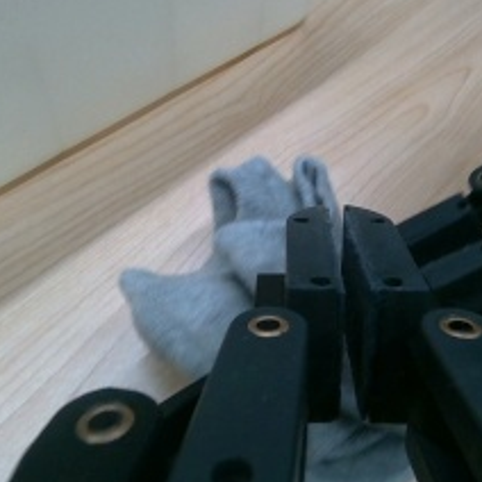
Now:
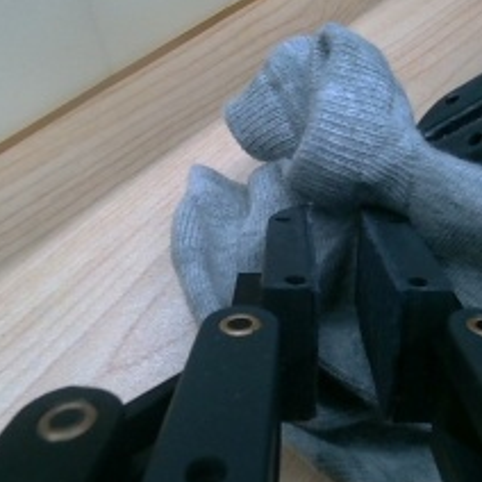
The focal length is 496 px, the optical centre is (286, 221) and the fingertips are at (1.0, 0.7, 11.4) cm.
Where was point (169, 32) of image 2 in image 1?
[118, 114]
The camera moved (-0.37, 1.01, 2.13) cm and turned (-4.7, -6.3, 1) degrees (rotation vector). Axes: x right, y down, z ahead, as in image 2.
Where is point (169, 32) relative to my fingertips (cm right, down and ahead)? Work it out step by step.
In image 1: (118, 114)
Lens distortion: small
Without the rotation = (118, 114) rotated by (4.7, 6.3, -1) degrees = (172, 77)
Parallax in y = 77 − 32 = 45 px
Pixels from centre = 77 − 221 = -144 px
Depth = (focal length × move down − pixels from centre × move ahead) / parallax = (496 × 1.01 − (-144) × 2.13) / 45 = (500.96 − (-306.72)) / 45 = 807.68 / 45 = 17.9 cm
Right of the camera = (x − centre x) × depth / focal length = (169 − 286) × 17.9 / 496 = -4.2 cm
Down from the camera = (y − centre y) × depth / focal length = (32 − 221) × 17.9 / 496 = -6.8 cm
From the fingertips = (right, down, depth) − fingertips = (-4.2, -6.8, 17.9) − (1.0, 0.7, 11.4) = (-5.2, -7.5, 6.5) cm
Between the fingers? no
